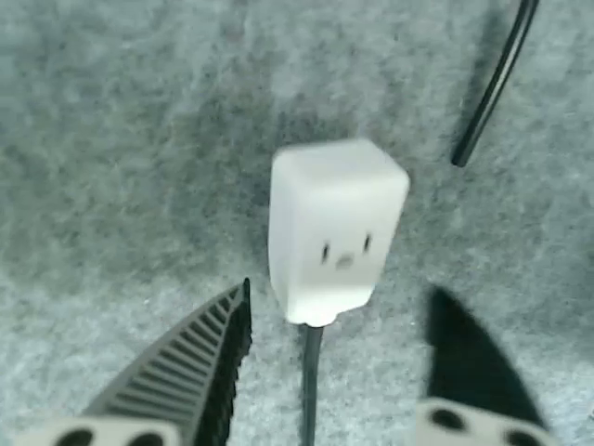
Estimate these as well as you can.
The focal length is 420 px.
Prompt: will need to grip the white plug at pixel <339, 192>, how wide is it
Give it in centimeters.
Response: Around 3.3 cm

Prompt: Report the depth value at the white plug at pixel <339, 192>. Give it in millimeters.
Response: Around 96 mm

